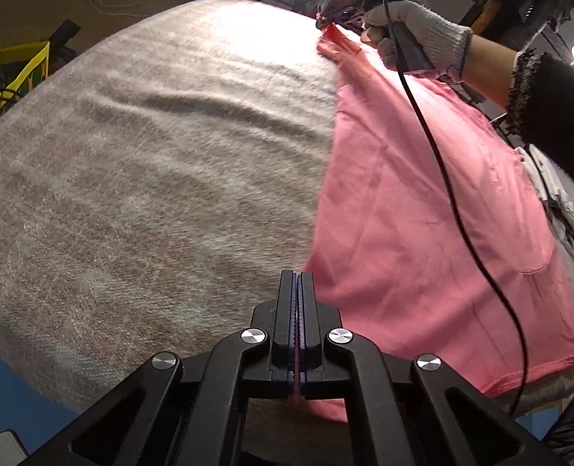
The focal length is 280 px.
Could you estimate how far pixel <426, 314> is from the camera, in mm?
155 mm
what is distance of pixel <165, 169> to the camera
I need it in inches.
5.7 in
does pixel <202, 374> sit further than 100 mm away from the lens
No
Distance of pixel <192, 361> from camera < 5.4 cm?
No
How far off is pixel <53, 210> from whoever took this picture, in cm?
10.6 cm
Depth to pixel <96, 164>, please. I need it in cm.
12.9 cm
